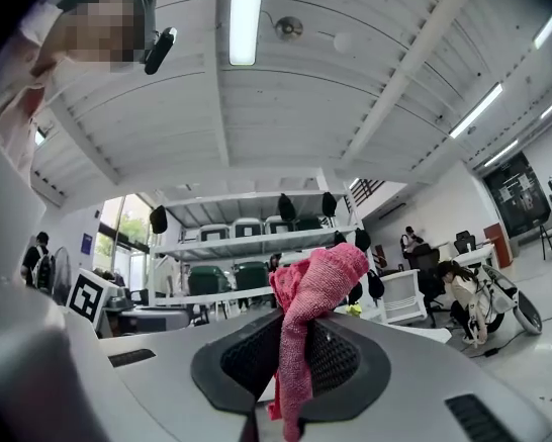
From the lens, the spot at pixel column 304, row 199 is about five feet away.
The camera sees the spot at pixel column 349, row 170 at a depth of nine feet.
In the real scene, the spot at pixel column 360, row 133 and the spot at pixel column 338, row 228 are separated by six feet, point to point.
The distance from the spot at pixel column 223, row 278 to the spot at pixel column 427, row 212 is eighteen feet.
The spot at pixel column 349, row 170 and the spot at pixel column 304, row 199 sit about five feet from each other.
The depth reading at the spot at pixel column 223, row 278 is four feet.
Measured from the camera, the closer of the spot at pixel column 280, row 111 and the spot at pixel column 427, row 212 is the spot at pixel column 280, row 111.
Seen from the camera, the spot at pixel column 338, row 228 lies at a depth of five feet.
